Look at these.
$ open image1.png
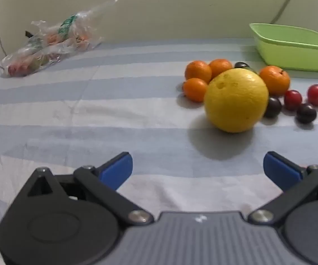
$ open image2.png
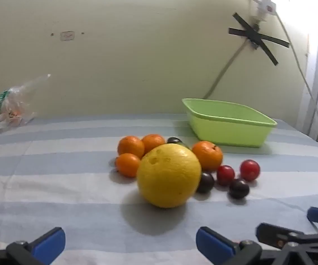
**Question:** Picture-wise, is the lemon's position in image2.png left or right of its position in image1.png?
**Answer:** Left

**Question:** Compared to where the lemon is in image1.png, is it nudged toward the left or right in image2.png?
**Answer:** Left

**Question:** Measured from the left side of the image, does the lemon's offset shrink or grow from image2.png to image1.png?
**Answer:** Grow

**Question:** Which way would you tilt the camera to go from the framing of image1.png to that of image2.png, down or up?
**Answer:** Up

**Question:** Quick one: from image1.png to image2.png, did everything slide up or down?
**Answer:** Down

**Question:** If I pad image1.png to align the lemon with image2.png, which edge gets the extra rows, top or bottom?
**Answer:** Top

